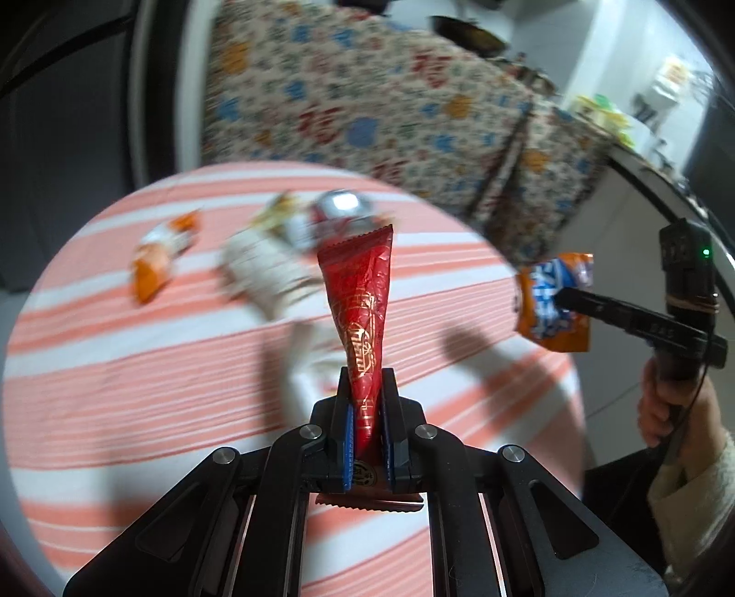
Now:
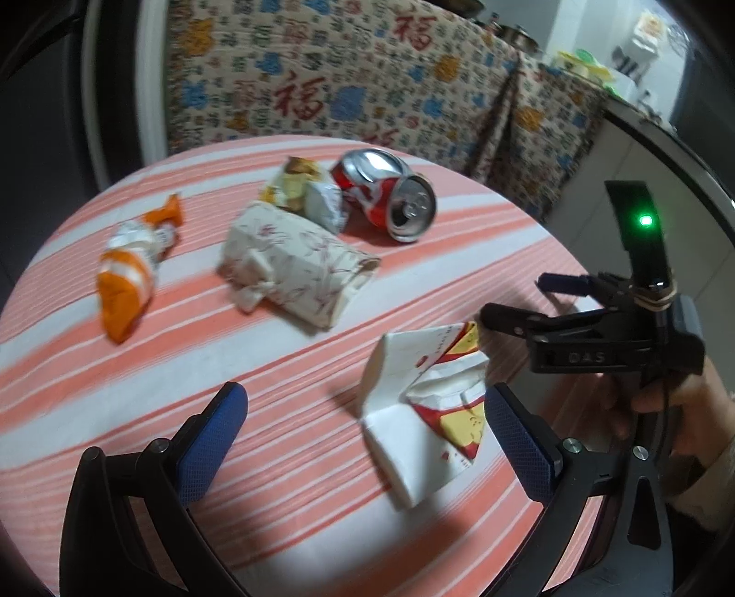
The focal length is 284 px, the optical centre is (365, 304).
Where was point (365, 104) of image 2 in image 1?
[378, 134]
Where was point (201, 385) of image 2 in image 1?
[186, 340]
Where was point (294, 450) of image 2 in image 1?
[235, 388]
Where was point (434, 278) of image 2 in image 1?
hidden
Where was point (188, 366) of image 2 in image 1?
[184, 326]
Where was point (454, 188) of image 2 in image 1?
[426, 224]
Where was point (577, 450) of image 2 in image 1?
on the gripper
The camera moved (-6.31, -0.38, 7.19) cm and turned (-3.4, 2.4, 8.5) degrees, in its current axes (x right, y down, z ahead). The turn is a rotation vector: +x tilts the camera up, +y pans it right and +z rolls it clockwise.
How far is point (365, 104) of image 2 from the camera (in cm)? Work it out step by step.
Same point in image 1: (378, 134)
Lens distortion: too large to triangulate
Estimated depth ≈ 57.5 cm
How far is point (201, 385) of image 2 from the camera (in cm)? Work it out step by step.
Same point in image 1: (186, 340)
Lens distortion: too large to triangulate
Estimated depth ≈ 13.0 cm
